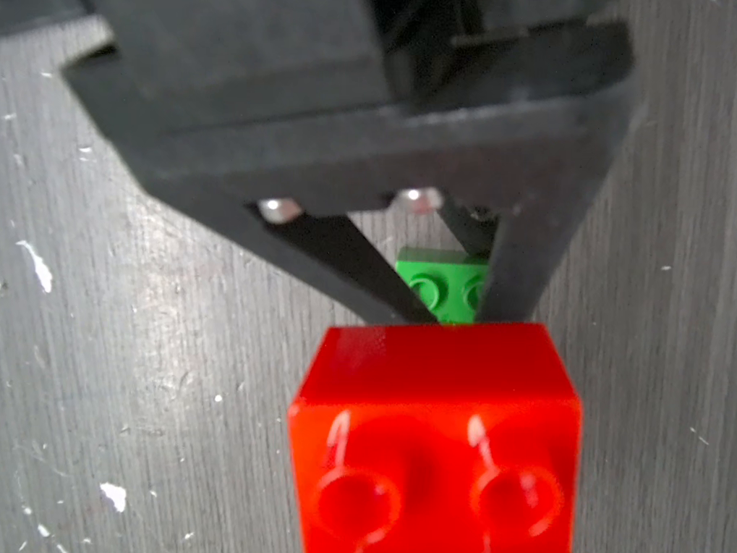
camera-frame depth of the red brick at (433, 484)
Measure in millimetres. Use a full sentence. The z-distance from the camera to the red brick at (433, 484) is 58 millimeters.
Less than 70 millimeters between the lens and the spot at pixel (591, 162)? yes
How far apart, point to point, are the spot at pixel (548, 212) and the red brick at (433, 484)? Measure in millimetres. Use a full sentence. The distance separating the spot at pixel (548, 212) and the red brick at (433, 484) is roughly 34 millimeters.
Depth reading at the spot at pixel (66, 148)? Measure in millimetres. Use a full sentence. The range from the camera to the spot at pixel (66, 148) is 162 millimeters.
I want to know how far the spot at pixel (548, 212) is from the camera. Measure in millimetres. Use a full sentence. The depth of the spot at pixel (548, 212) is 60 millimeters.
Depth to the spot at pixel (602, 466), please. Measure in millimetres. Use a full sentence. The distance between the lens and the spot at pixel (602, 466) is 158 millimeters.
